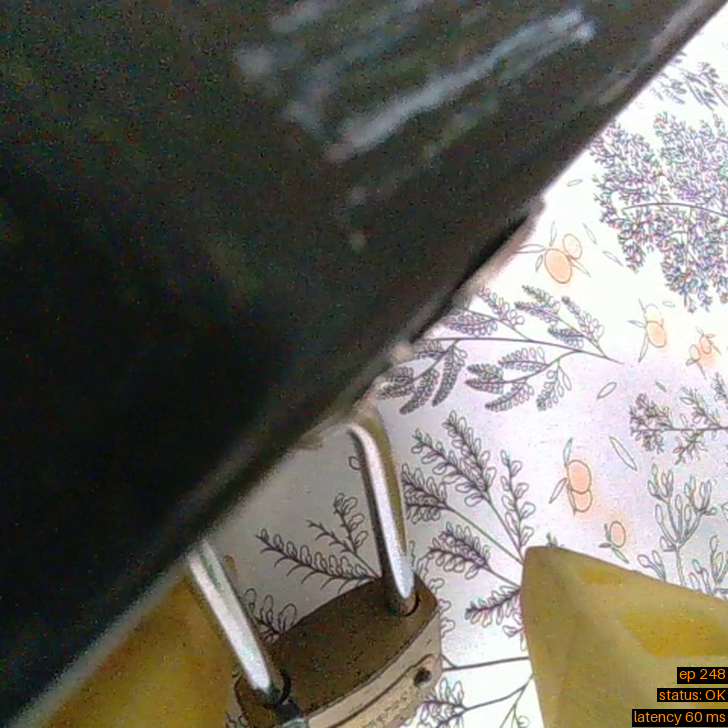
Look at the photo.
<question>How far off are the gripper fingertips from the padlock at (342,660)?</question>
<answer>Around 0.017 meters</answer>
